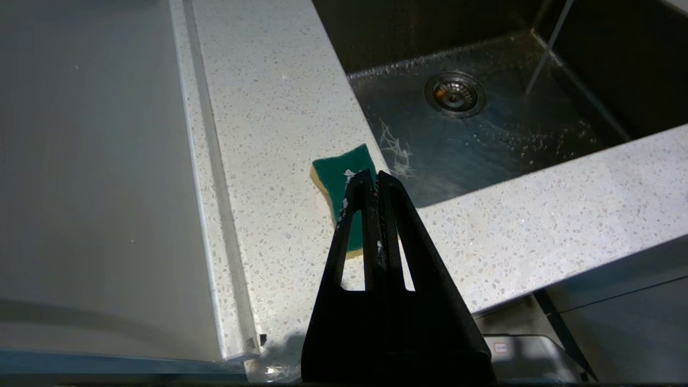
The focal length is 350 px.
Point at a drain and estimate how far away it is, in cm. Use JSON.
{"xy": [454, 94], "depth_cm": 65.5}
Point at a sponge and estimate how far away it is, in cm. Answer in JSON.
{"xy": [333, 170], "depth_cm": 31.9}
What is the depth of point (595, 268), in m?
0.286
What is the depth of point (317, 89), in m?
0.386
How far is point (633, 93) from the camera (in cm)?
56.5
